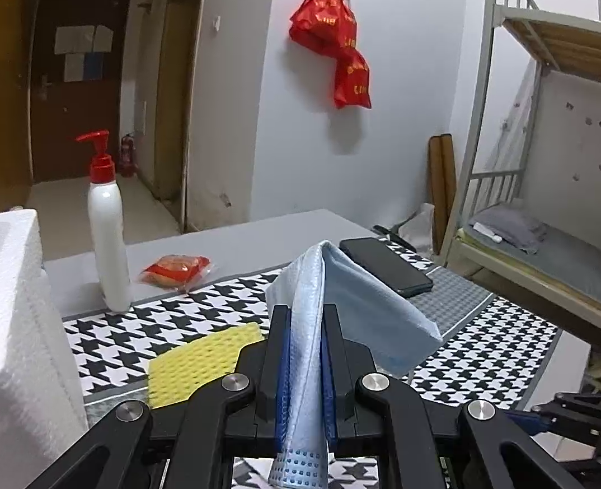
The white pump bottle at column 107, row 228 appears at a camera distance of 12 in.
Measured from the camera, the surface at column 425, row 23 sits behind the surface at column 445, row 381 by 55 in.
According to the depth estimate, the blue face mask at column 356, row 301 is 6 in from the camera.
